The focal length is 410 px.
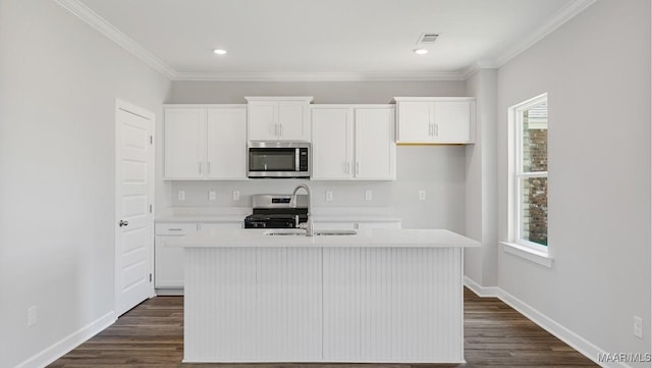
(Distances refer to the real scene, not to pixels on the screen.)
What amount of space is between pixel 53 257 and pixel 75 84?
1310mm

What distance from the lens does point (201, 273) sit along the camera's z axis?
2.80 metres

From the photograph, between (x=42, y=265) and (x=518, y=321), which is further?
(x=518, y=321)

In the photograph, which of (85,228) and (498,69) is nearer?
(85,228)

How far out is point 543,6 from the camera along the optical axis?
3.16 meters

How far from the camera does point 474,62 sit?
4.62 metres

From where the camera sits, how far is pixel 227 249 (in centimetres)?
279

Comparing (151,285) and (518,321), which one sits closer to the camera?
(518,321)

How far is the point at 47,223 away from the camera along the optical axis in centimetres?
285

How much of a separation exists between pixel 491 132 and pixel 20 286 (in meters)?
4.42

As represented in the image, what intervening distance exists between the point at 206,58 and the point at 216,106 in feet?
1.88

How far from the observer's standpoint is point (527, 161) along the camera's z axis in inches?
161

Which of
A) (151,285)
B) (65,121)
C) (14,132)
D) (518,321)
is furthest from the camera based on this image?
(151,285)

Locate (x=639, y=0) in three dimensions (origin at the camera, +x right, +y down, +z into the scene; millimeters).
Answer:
(1899, -1112, 2500)

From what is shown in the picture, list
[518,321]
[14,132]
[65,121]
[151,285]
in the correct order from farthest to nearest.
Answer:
1. [151,285]
2. [518,321]
3. [65,121]
4. [14,132]

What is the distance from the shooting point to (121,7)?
3178 millimetres

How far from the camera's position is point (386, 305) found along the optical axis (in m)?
2.80

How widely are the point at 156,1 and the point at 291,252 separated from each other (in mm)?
2108

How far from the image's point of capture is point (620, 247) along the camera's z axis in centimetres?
265

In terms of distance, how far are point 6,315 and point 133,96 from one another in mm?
2319

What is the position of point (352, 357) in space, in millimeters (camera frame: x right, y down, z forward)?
(184, 1178, 2805)

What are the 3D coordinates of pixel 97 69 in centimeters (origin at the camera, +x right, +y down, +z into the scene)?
(-192, -96, 346)

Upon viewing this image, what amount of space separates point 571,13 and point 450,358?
273cm
